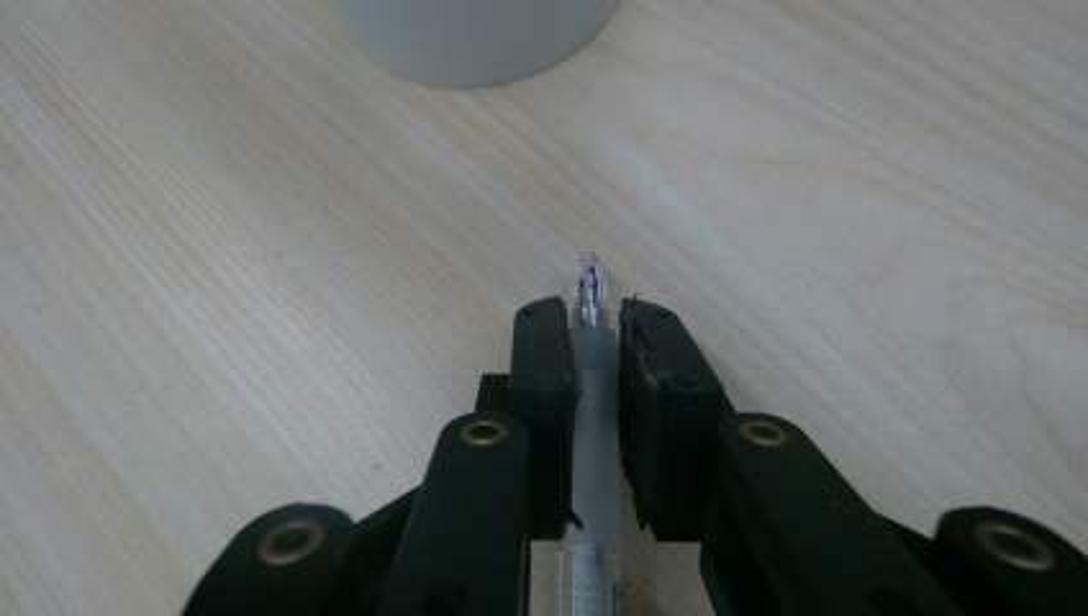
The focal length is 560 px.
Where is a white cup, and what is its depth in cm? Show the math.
Location: (455, 44)
Opposite edges: (357, 43), (586, 43)
Size in the image = 586 - 357 = 229 px
Real size ~ 5.7 cm
Depth = focal length * real size / size in the image = 560 * 5.7 / 229 = 13.9 cm
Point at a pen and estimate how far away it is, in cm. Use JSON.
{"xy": [591, 568], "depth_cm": 7.9}
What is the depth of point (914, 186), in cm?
12.2
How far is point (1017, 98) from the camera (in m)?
0.13
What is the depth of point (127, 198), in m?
0.14
